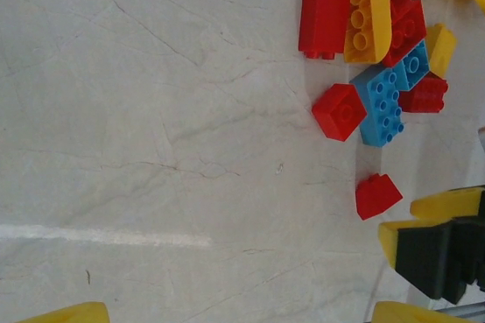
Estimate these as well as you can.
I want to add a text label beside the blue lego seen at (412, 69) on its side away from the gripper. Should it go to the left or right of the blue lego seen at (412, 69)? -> right
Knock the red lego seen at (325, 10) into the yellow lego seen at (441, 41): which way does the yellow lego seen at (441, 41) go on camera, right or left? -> right
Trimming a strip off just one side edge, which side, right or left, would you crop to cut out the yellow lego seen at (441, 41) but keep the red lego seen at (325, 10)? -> right
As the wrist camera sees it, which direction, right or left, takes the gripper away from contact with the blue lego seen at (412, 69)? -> left
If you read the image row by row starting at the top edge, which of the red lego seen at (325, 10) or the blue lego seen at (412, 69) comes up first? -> the red lego
